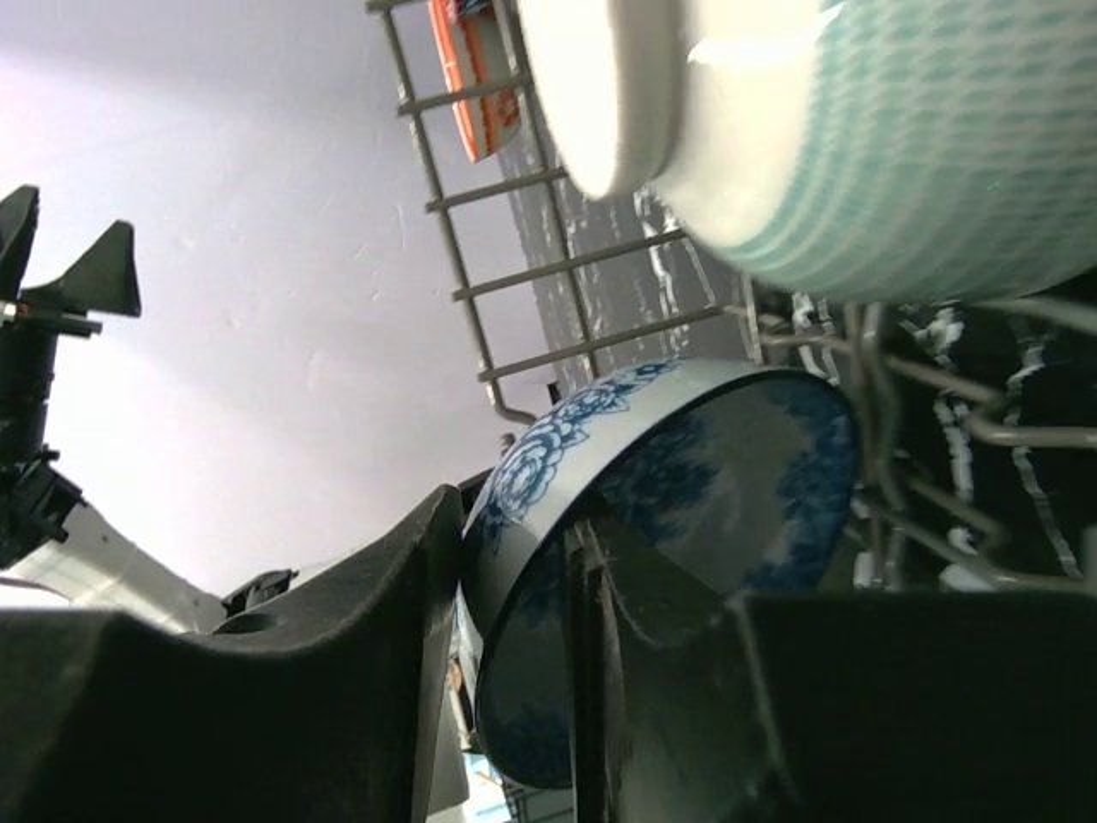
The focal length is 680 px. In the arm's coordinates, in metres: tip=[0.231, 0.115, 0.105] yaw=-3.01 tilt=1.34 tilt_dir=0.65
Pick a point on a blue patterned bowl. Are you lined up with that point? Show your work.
Blue patterned bowl: at (725, 458)
Where the gripper would land if lowered straight down: (806, 415)
Gap right in the picture ≈ 0.003 m
Gap up in the picture ≈ -0.015 m
Picture right, in the arm's axes = (cos(yaw), sin(yaw)) = (cos(-3.01), sin(-3.01)) = (-0.991, -0.131)
Picture up, in the arm's axes = (-sin(yaw), cos(yaw)) = (0.131, -0.991)
Move = gap right × picture right + gap up × picture up = 0.003 × (-0.991, -0.131) + (-0.015) × (0.131, -0.991) = (-0.005, 0.014) m
Target = tip + move = (0.231, 0.115) + (-0.005, 0.014) = (0.226, 0.129) m
Length of the move = √((-0.005)² + 0.014²) = 0.015 m
Lined up (within 0.02 m)? 0.015 < 0.02, so yes
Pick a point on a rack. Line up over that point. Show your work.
Rack: at (885, 527)
Where the gripper would land if lowered straight down: (806, 415)
Gap right in the picture ≈ 0.031 m
Gap up in the picture ≈ -0.026 m
Picture right, in the arm's axes = (cos(yaw), sin(yaw)) = (cos(-3.01), sin(-3.01)) = (-0.991, -0.131)
Picture up, in the arm's axes = (-sin(yaw), cos(yaw)) = (0.131, -0.991)
Move = gap right × picture right + gap up × picture up = 0.031 × (-0.991, -0.131) + (-0.026) × (0.131, -0.991) = (-0.034, 0.022) m
Target = tip + move = (0.231, 0.115) + (-0.034, 0.022) = (0.197, 0.137) m
Length of the move = √((-0.034)² + 0.022²) = 0.040 m
Lined up before moving (within 0.02 m)? 0.040 ≥ 0.02, so no
